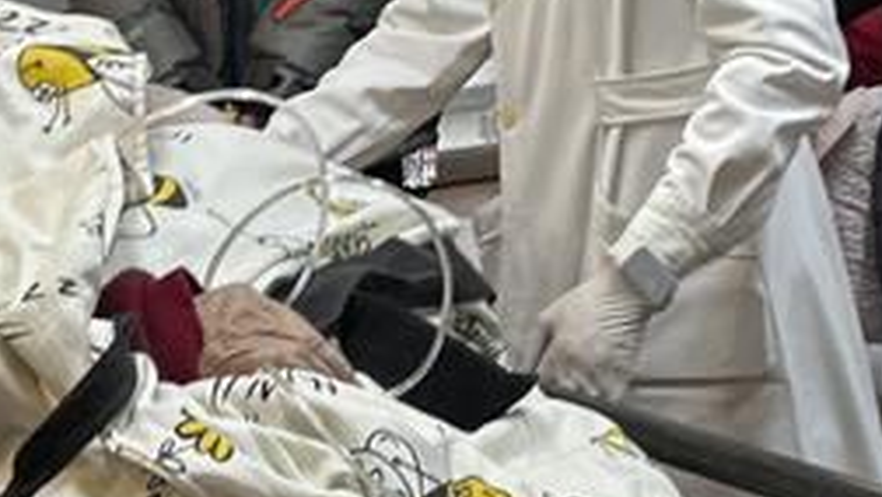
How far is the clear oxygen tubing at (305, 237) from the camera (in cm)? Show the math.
Edges: (138, 166), (497, 336)
True size ≈ 35.5 cm
Size in the image = √((497 - 138)² + (336 - 166)²) = 397 px
Focal length ≈ 2000 px
Distance from the camera = focal length · true size / size in the image = 2000 · 35.5 / 397 = 178.8 cm
